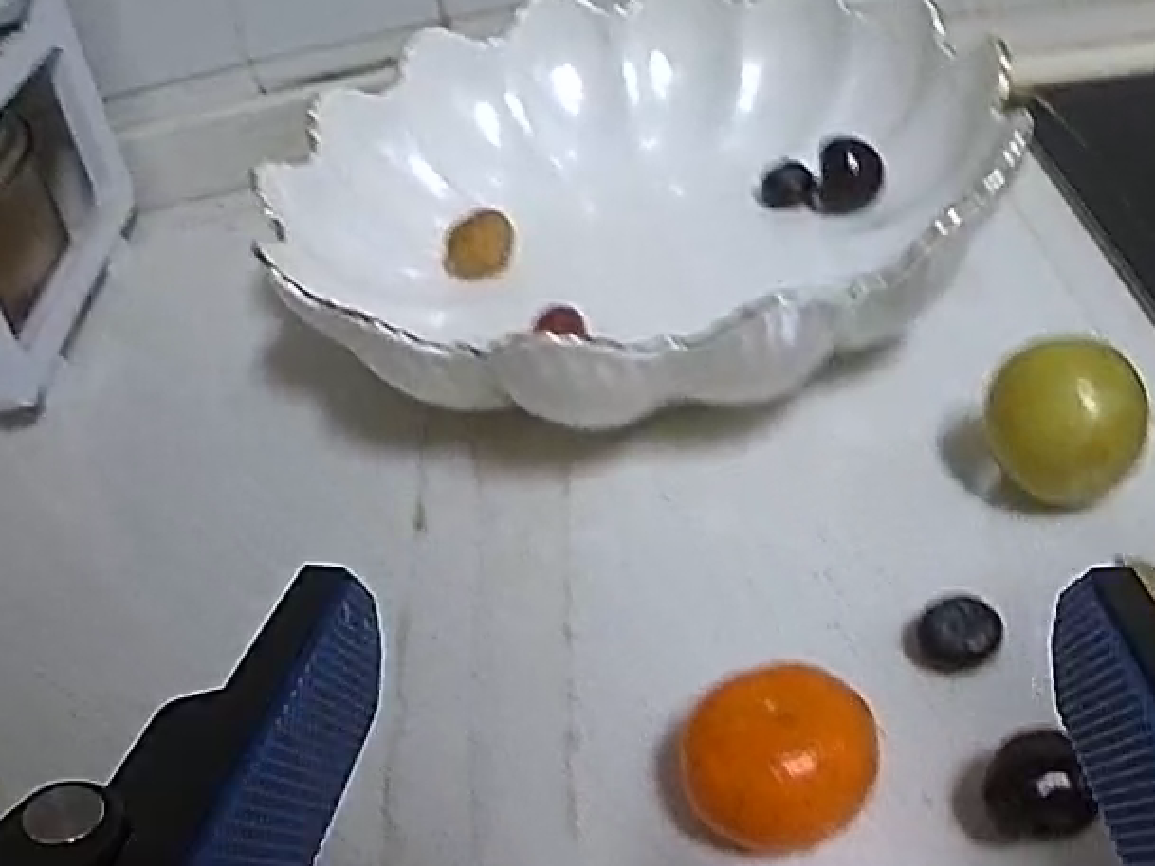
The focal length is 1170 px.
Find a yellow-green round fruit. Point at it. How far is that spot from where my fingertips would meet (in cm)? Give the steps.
Where the fingertips would meet: at (711, 580), depth: about 13.1 cm
Yellow-green round fruit: at (1070, 408), depth: about 30.4 cm
Ahead = object depth - fingertip depth = 30.4 - 13.1 = 17.3 cm
Right of the fingertips: about 9.7 cm
Down from the fingertips: about 0.1 cm
Distance = sqrt(ahead^2 + right^2 + down^2) = sqrt(17.3^2 + 9.7^2 + 0.1^2) = 19.8 cm
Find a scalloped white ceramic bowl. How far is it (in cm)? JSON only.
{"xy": [628, 133], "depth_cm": 52.2}
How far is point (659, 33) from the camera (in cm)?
53.3
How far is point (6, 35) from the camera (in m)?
0.459
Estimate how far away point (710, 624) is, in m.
0.309
